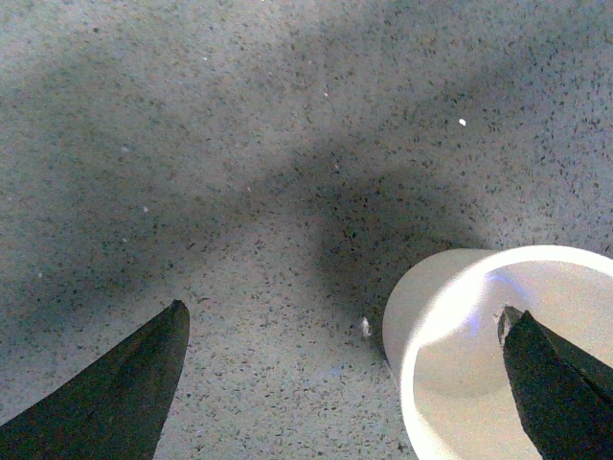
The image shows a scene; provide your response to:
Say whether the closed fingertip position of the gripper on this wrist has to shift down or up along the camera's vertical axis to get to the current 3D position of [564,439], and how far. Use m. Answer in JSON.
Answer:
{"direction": "down", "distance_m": 0.021}

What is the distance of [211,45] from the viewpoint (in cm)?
22.3

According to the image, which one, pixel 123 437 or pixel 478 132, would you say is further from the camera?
pixel 478 132

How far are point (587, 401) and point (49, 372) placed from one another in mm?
245

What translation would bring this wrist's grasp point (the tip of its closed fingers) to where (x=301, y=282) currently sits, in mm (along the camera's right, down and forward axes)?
(-12, 4, 107)

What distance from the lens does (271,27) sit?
0.726 feet

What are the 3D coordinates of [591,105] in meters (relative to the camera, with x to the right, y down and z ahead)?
(0.155, -0.071, 0.206)

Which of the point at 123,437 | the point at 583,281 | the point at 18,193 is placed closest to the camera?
the point at 123,437

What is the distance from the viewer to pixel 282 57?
219 mm

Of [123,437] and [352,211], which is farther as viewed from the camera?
[352,211]

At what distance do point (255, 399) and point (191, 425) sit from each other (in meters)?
0.038

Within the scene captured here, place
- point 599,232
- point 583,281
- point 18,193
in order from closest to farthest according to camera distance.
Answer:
point 583,281 < point 599,232 < point 18,193

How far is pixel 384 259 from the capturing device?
8.12 inches

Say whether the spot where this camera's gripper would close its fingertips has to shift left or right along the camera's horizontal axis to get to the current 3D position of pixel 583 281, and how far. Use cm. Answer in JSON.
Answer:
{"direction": "right", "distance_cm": 9.4}

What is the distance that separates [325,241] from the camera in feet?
0.686

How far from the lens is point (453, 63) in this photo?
21.1cm

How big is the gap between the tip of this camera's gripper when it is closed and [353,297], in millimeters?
106

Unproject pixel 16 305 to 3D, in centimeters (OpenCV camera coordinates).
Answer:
(-16.5, 4.0, 21.6)

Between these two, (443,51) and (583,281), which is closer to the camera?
(583,281)

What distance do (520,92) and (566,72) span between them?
1.09 inches

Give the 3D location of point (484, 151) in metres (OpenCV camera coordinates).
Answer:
(0.097, -0.046, 0.208)

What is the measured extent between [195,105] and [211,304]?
0.114 m

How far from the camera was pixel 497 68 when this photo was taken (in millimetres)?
210

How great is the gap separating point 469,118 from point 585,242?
0.090m

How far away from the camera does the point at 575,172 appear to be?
0.671 ft

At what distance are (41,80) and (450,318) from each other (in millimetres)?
276

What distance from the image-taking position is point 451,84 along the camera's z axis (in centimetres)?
21.1
